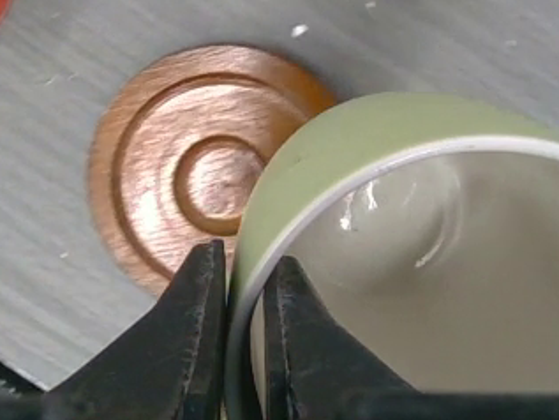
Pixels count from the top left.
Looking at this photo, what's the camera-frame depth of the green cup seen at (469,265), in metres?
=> 0.196 metres
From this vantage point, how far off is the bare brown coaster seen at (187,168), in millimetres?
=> 302 millimetres
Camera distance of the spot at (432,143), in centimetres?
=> 11.7 centimetres
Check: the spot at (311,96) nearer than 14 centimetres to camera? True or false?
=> false
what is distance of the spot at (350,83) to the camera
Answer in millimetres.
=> 300 millimetres
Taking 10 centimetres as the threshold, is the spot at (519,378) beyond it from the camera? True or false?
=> true
